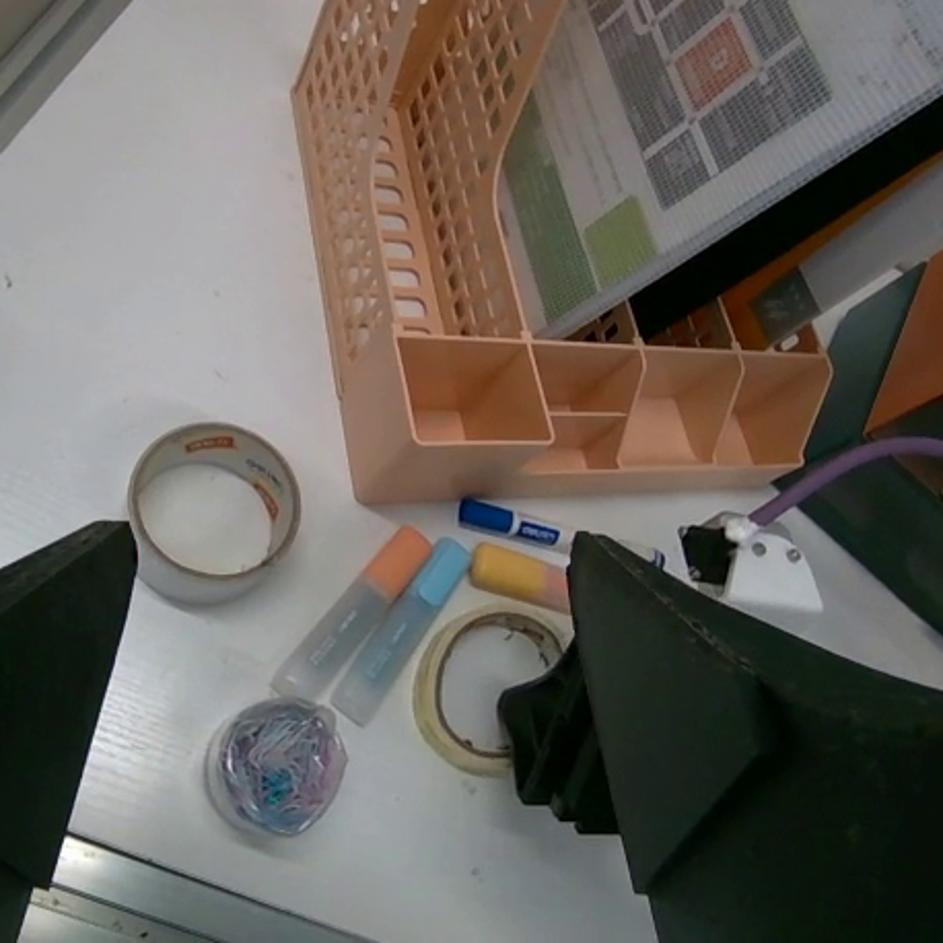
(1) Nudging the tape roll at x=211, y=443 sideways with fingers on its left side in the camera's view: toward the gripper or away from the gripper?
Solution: toward the gripper
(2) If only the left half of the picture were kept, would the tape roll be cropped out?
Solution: no
